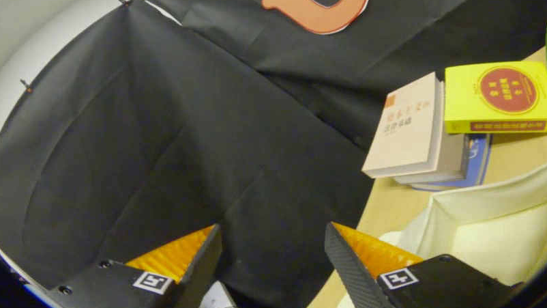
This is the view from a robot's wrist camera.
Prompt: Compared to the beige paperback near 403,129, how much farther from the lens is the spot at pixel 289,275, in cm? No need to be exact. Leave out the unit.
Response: 34

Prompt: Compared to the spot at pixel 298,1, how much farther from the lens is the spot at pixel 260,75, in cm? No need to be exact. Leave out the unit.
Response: 31

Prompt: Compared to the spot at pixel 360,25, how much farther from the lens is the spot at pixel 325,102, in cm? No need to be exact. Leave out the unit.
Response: 33

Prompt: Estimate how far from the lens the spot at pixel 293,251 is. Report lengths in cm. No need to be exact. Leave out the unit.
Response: 78

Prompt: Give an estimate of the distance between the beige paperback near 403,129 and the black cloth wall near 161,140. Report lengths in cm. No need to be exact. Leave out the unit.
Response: 77

